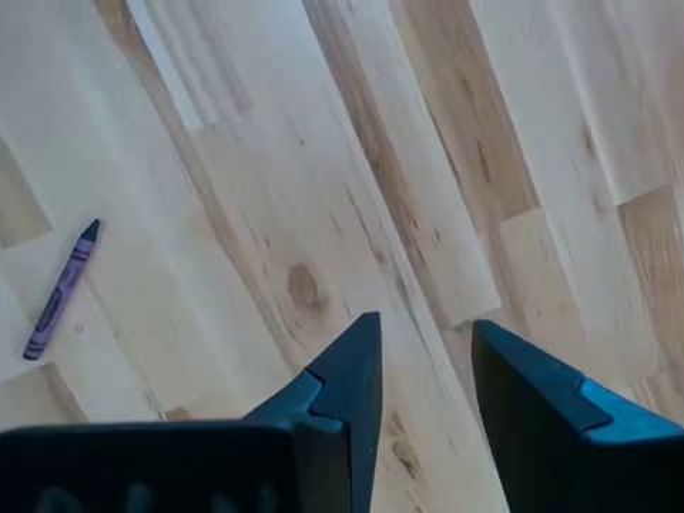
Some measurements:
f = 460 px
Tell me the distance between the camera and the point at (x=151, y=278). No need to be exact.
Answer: 29 cm.
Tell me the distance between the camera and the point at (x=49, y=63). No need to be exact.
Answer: 27 cm.
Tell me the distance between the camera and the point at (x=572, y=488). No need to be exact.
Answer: 6 cm.
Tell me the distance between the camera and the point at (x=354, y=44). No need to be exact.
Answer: 26 cm.
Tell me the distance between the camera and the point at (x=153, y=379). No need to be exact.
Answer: 30 cm.
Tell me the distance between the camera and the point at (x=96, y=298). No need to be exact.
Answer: 29 cm.
